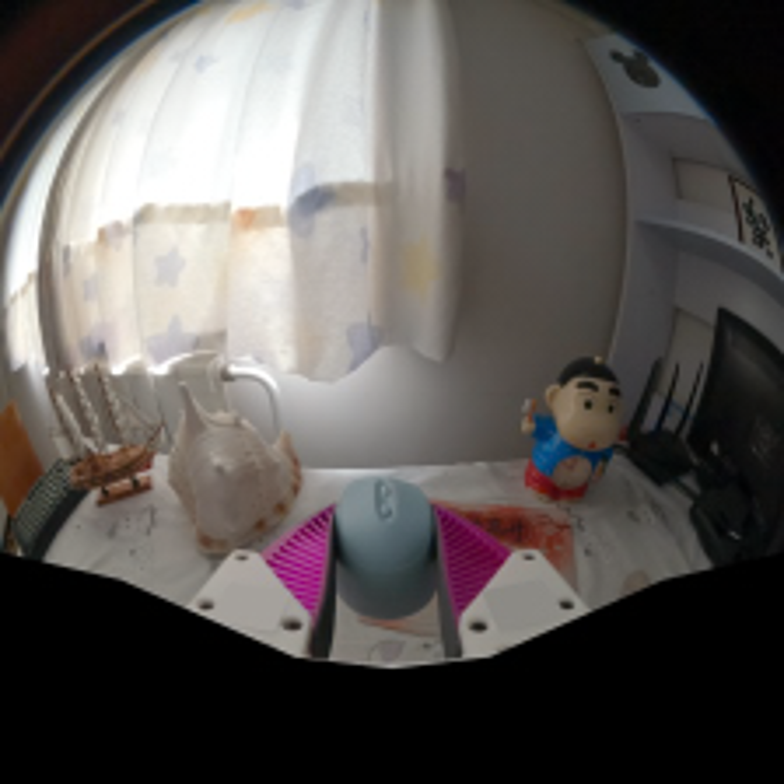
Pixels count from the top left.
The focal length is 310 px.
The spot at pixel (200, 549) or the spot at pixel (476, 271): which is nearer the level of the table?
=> the spot at pixel (200, 549)
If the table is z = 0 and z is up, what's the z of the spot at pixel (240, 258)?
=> about 30.8 centimetres
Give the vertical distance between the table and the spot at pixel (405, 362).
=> about 8.6 centimetres
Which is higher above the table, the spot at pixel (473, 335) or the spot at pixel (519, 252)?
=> the spot at pixel (519, 252)
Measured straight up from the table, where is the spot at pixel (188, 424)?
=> about 14.2 centimetres
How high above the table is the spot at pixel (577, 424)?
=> about 14.5 centimetres
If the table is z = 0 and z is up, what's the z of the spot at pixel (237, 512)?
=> about 6.1 centimetres
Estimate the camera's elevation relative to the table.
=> about 32.8 centimetres
